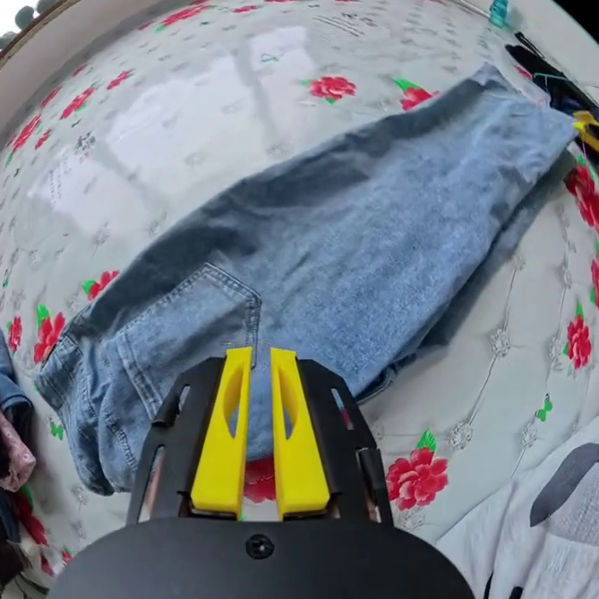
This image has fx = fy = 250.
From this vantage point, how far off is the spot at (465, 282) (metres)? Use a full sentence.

From the lens, the spot at (465, 282) is about 0.252 meters away.

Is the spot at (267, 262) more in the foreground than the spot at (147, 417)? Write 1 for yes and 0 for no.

0

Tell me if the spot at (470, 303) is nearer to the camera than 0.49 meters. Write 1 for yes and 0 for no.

1

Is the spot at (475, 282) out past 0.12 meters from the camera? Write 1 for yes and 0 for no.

1

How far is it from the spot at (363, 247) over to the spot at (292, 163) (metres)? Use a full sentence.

The Euclidean distance from the spot at (363, 247) to the spot at (292, 163) measures 0.132 meters.

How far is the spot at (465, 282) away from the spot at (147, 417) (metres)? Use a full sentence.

The distance separating the spot at (465, 282) and the spot at (147, 417) is roughly 0.367 meters.

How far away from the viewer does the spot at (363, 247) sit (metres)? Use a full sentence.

The image puts the spot at (363, 247) at a depth of 0.269 meters.

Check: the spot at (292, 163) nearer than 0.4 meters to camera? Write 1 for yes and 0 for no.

1

